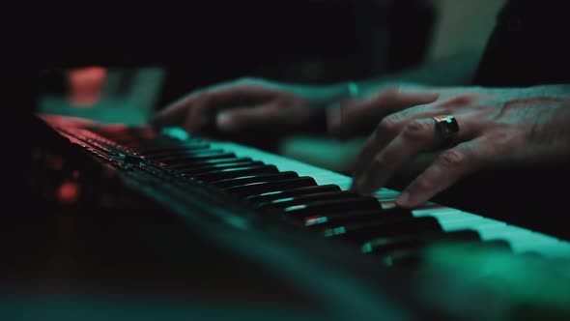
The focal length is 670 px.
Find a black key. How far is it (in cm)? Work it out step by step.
Position in the image: (416, 241)
Edges: (361, 248), (478, 233)
Size in the image = sqrt((478 - 361)^2 + (248 - 233)^2) = 118 px
Actual size ≈ 8.0 cm
Depth = focal length * actual size / size in the image = 670 * 8.0 / 118 = 45.4 cm
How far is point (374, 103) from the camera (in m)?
0.688
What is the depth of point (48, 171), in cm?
47.3
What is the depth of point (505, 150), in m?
0.564
